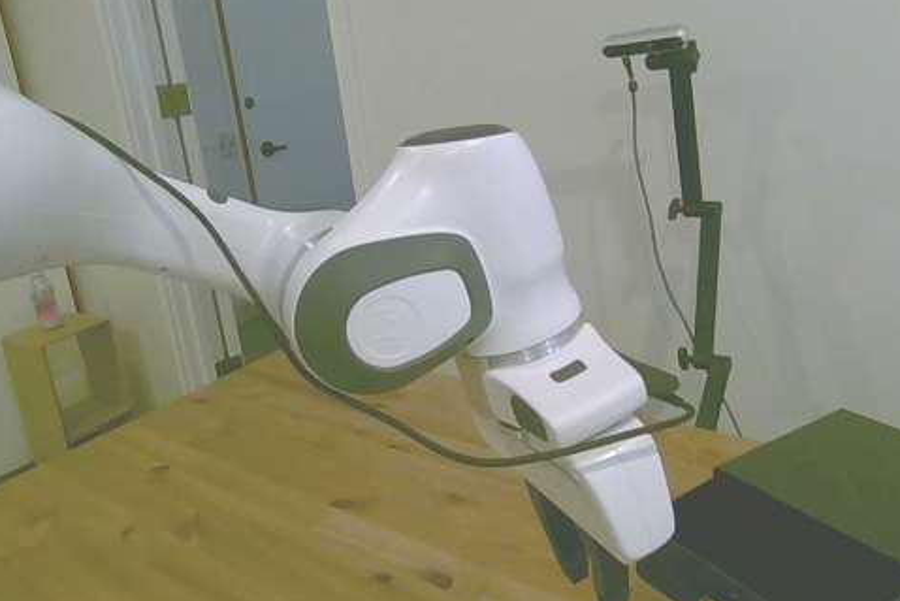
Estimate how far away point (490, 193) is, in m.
0.410
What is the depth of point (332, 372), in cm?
39.7
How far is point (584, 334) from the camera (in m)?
0.451
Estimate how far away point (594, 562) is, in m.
0.483
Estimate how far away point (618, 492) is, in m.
0.401
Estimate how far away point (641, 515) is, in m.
0.406
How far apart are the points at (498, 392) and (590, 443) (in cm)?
6.1
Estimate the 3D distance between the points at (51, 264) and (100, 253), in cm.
3.7
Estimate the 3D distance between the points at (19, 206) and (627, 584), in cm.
43.3
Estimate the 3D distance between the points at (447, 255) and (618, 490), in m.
0.159
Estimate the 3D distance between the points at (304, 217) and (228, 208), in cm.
4.9
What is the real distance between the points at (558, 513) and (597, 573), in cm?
6.1
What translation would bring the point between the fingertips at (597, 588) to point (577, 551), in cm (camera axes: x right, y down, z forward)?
-1.0, -1.9, 2.0
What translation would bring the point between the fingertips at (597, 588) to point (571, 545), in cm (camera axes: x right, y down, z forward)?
-1.5, -2.5, 1.7
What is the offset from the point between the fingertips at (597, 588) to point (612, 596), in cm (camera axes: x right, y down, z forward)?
-0.1, -1.4, -4.2
